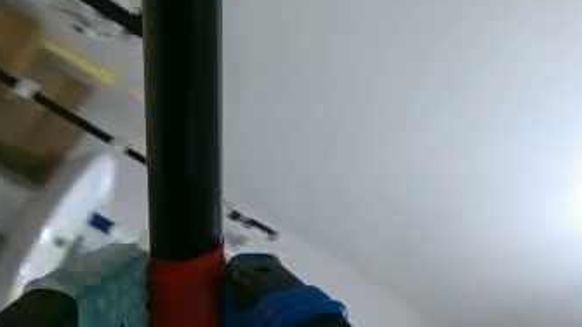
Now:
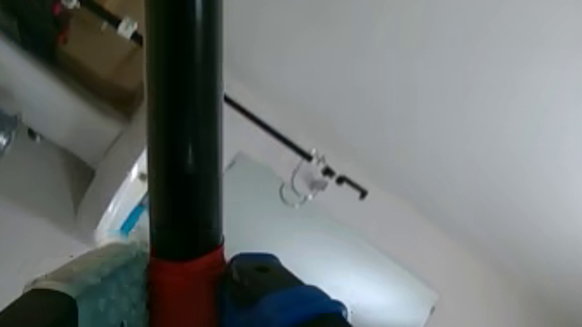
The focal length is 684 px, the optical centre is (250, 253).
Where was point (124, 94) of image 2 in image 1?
[35, 162]
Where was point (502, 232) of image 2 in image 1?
[419, 271]
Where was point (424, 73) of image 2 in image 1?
[324, 119]
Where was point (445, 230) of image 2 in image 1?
[366, 275]
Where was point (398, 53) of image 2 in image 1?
[297, 101]
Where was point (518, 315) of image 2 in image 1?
out of view
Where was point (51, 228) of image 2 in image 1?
out of view
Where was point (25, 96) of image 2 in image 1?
out of view
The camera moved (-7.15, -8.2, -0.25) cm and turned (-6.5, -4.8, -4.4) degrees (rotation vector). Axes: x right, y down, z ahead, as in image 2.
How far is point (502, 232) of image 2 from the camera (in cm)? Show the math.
In image 1: (419, 271)
Lens distortion: small
Without the rotation = (419, 271) rotated by (6.5, 4.8, 4.4) degrees = (483, 208)
Disparity in y = 208 − 232 = -24 px
Pixels from centre = 208 − 253 = -45 px
Depth = (focal length × move down − pixels from centre × move ahead) / disparity = (684 × (-8.2) − (-45) × (-0.25)) / (-24) = (-5608.8 − 11.25) / (-24) = -5620.05 / (-24) = 234.2 cm
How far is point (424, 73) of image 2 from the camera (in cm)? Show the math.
In image 1: (324, 119)
Lens distortion: small
Without the rotation = (324, 119) rotated by (6.5, 4.8, 4.4) degrees = (399, 43)
Disparity in y = 43 − 73 = -30 px
Pixels from centre = 43 − 253 = -210 px
Depth = (focal length × move down − pixels from centre × move ahead) / disparity = (684 × (-8.2) − (-210) × (-0.25)) / (-30) = (-5608.8 − 52.5) / (-30) = -5661.3 / (-30) = 188.7 cm
